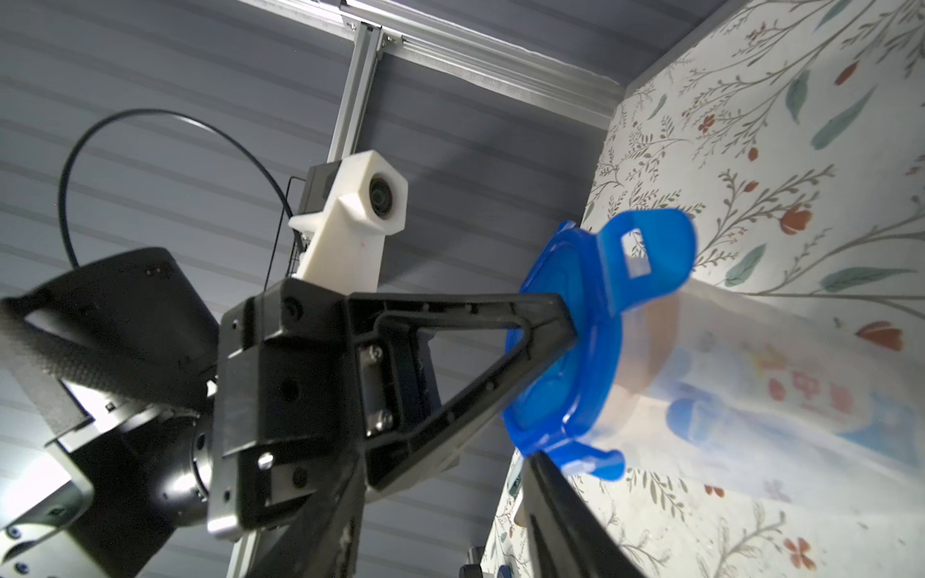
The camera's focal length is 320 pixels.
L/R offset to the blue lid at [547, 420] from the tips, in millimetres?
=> 33 right
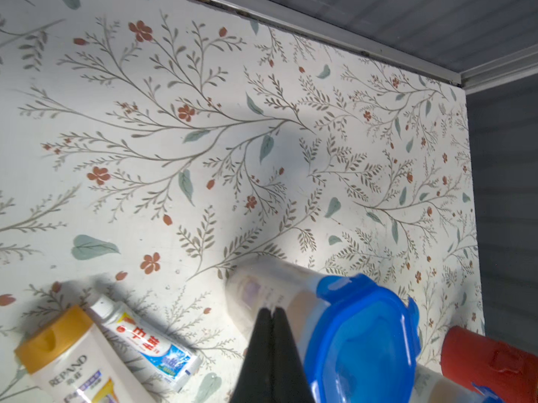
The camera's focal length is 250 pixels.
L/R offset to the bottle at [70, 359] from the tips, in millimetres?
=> 135 left
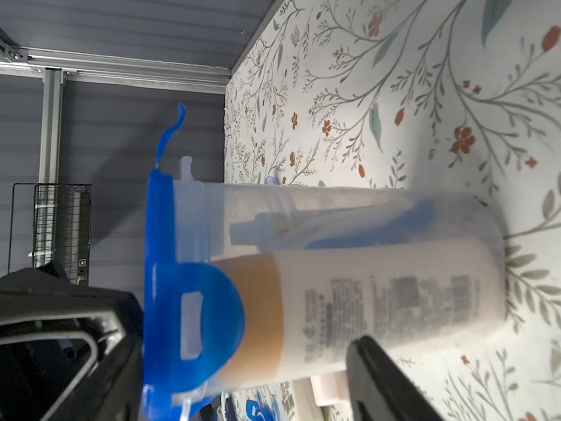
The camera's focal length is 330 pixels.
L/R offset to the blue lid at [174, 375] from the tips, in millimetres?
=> 21 left
